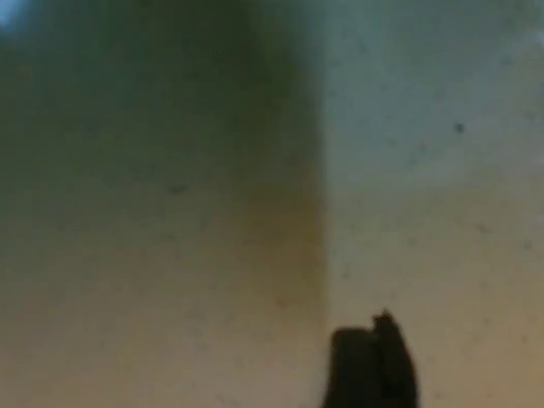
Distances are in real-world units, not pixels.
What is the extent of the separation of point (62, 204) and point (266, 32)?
0.141 feet

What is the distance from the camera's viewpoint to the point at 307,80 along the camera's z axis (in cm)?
13.8

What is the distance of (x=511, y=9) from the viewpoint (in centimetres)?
13.3

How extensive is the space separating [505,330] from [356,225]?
1.35 inches

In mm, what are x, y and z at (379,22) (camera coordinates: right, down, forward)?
(15, -26, 133)

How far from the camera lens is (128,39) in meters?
0.13

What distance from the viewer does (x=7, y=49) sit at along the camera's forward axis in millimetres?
134

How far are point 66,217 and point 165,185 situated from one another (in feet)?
0.06

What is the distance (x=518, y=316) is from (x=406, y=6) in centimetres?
6.0

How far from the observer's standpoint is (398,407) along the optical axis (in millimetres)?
97

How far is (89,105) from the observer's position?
0.14 metres

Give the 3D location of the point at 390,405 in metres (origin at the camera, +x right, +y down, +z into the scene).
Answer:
(0.012, 0.020, 0.097)

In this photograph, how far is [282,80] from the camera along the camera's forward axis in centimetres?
13.7

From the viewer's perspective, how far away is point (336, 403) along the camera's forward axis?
0.319ft

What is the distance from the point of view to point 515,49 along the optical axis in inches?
5.37

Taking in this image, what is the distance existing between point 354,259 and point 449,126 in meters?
0.03

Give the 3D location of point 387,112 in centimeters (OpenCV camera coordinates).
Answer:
(1.7, -1.4, 14.1)
